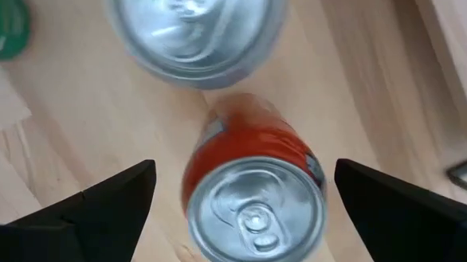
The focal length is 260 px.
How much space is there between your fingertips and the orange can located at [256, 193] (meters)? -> 0.016
